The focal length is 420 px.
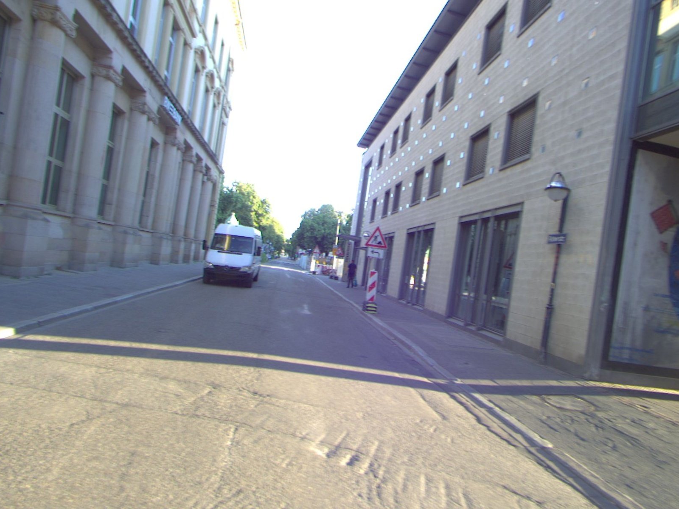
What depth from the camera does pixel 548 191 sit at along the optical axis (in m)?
8.11

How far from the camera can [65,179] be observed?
12.5 m

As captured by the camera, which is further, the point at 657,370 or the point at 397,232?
the point at 397,232

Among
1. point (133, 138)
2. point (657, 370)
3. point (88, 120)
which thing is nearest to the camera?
point (657, 370)

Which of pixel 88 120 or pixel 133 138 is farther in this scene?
pixel 133 138

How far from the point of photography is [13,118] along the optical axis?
9.68 metres

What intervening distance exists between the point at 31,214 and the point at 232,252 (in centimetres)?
757

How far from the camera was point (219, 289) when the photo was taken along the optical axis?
15.7m

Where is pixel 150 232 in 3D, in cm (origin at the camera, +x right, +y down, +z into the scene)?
(-861, -96, 1958)

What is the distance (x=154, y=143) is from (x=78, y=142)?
693 centimetres

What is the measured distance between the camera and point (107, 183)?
1530 centimetres

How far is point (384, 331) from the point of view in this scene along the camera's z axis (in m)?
11.3

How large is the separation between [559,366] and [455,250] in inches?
250

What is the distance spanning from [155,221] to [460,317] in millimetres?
14781

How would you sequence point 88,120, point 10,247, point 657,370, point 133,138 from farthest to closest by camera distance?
point 133,138 → point 88,120 → point 10,247 → point 657,370

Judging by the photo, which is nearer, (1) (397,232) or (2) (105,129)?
(2) (105,129)

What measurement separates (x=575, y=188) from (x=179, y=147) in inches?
716

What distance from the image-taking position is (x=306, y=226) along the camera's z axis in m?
79.4

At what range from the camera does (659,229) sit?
731cm

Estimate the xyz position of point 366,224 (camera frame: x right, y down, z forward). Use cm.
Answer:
(201, -209, 3058)

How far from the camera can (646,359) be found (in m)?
7.22

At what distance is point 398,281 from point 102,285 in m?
12.5

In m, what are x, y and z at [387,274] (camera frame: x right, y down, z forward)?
(2.70, 1.09, 23.29)
